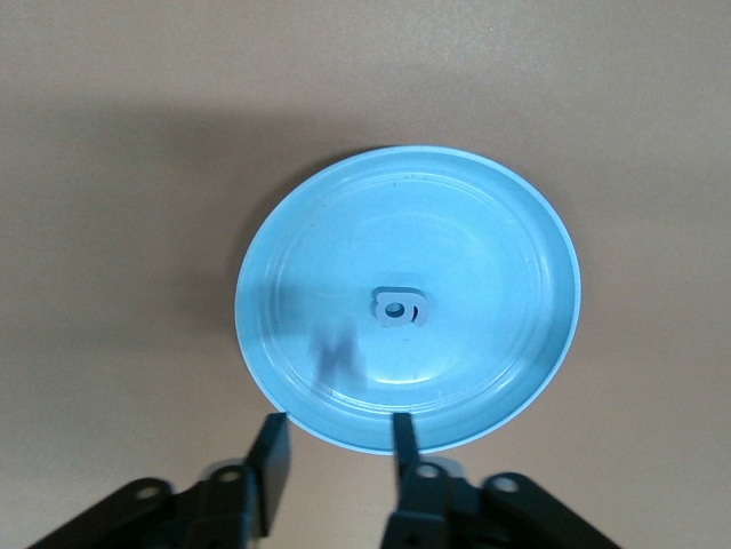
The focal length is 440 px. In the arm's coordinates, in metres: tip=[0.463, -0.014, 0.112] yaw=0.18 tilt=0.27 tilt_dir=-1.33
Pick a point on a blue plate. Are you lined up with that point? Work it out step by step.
Blue plate: pixel (409, 283)
Going straight down, the gripper lands at: (344, 302)
Error right in the image ≈ 0.040 m
Error up in the image ≈ 0.012 m
Image right, in the arm's axes = (cos(yaw), sin(yaw)) = (cos(0.18), sin(0.18)) = (0.984, 0.179)
Image up, in the arm's axes = (-sin(yaw), cos(yaw)) = (-0.179, 0.984)
Move = error right × image right + error up × image up = 0.040 × (0.984, 0.179) + 0.012 × (-0.179, 0.984) = (0.037, 0.019) m
Goal = tip + move = (0.463, -0.014) + (0.037, 0.019) = (0.500, 0.005) m
Distance to move = √(0.037² + 0.019²) = 0.042 m
Lined up (within 0.02 m)? 0.042 ≥ 0.02, so no
